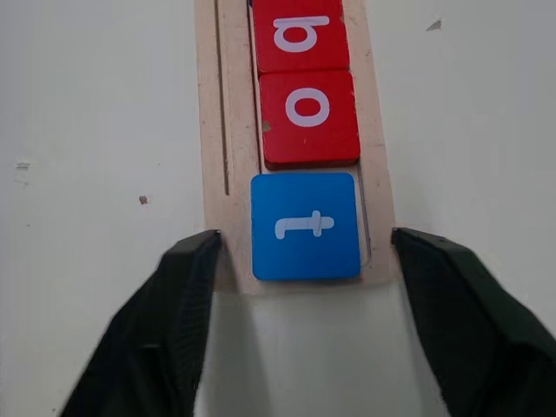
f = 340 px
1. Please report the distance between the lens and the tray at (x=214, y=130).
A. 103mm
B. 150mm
A
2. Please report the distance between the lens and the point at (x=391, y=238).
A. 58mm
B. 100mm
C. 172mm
B
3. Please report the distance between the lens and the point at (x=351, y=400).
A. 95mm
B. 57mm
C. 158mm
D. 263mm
A
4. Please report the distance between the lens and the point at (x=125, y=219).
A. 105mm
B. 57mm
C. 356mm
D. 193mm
A
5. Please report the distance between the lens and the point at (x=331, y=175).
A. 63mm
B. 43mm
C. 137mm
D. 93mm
D
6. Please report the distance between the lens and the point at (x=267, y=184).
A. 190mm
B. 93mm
B
